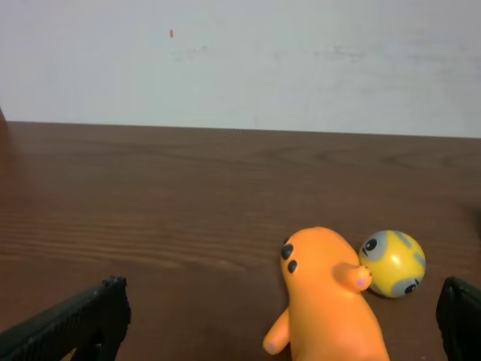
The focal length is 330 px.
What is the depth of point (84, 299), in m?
0.08
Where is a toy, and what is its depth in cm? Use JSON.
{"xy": [391, 252], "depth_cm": 28.1}
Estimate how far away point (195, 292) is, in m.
0.29
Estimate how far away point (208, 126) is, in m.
0.61
